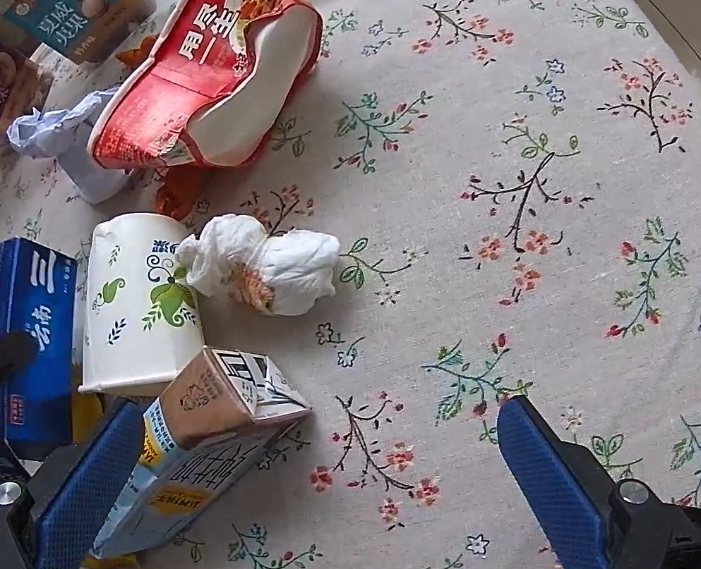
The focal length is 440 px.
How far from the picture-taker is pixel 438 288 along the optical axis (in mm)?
177

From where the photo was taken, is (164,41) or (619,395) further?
(164,41)

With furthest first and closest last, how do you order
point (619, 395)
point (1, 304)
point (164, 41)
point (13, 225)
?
point (13, 225)
point (164, 41)
point (1, 304)
point (619, 395)

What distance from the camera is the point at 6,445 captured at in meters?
0.142

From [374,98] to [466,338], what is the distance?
12.7 cm

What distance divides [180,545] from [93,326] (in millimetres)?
123

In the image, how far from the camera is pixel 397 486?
161 millimetres

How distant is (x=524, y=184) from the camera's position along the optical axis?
0.173 m

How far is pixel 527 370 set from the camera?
15.7 cm

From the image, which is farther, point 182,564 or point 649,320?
point 182,564

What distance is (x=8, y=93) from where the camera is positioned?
0.303 metres

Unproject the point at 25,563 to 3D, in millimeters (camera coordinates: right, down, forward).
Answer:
(-52, 46, 45)

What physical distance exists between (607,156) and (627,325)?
7.4 centimetres

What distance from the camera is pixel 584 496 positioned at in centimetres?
7.0

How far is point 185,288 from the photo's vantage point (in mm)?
189

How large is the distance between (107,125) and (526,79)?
216 mm

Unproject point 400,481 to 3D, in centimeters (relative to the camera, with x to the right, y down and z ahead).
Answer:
(2.1, 7.9, 16.2)

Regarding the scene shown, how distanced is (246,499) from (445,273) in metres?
0.136

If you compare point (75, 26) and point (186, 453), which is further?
point (75, 26)

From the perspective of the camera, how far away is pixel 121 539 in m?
0.152

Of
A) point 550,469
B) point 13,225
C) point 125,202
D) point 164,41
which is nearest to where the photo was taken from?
point 550,469

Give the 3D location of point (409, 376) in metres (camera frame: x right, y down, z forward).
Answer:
(0.024, 0.037, 0.172)
